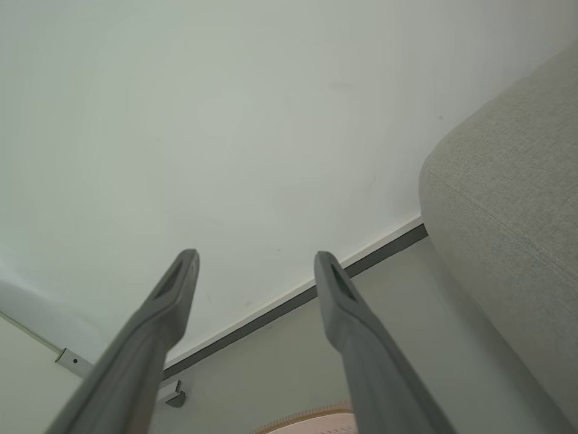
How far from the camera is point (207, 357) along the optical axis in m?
0.977

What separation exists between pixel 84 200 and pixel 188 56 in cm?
43.5

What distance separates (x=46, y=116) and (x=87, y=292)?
0.518 m

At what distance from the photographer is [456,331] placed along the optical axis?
22.44 inches

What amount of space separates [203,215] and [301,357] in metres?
0.443

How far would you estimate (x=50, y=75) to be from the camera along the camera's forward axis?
57.3 cm

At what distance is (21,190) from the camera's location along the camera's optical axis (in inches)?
26.72

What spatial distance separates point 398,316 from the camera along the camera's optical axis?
0.668m

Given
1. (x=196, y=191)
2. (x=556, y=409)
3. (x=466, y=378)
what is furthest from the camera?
(x=196, y=191)

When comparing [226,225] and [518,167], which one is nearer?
[518,167]

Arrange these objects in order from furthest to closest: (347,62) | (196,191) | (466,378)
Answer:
1. (196,191)
2. (347,62)
3. (466,378)

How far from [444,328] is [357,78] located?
0.521 metres

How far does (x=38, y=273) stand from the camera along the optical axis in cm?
79.7

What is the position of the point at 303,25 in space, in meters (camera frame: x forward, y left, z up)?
(0.572, -0.025, 0.352)

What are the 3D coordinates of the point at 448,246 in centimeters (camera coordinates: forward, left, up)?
(41.3, -21.1, -4.0)

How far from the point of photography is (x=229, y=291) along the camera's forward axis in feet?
2.803

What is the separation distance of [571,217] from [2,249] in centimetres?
116.9

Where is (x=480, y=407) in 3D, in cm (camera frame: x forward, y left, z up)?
(45.5, -29.9, -29.7)

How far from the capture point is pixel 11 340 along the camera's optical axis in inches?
26.88

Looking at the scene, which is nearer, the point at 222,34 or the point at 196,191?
the point at 222,34

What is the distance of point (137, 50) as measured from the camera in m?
0.569

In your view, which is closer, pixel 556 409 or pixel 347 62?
pixel 556 409

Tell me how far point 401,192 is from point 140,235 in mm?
672
